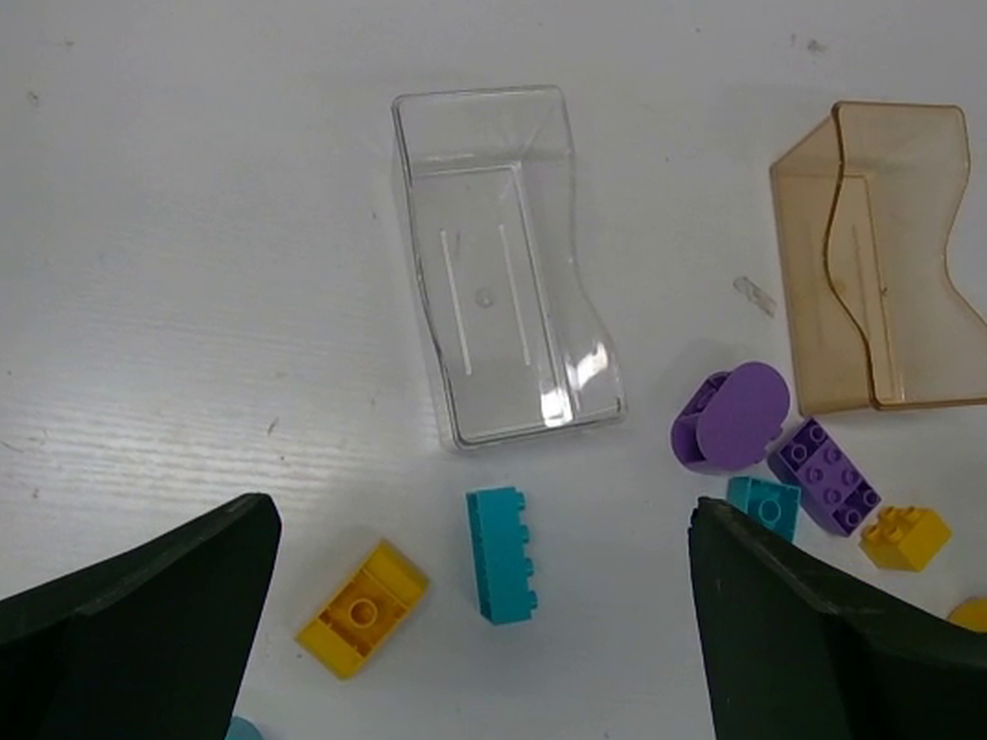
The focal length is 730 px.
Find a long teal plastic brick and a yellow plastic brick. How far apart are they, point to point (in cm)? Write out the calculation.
Long teal plastic brick: at (507, 601), depth: about 33.9 cm
Yellow plastic brick: at (380, 593), depth: about 33.9 cm
Offset across the image: about 6.0 cm
Depth offset = 33.9 - 33.9 = 0.0 cm
Total distance = sqrt(offset across the image^2 + depth offset^2) = sqrt(6.0^2 + 0.0^2) = 6.0 cm
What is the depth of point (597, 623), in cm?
37.9
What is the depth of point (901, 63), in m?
0.455
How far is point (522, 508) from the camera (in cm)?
34.9
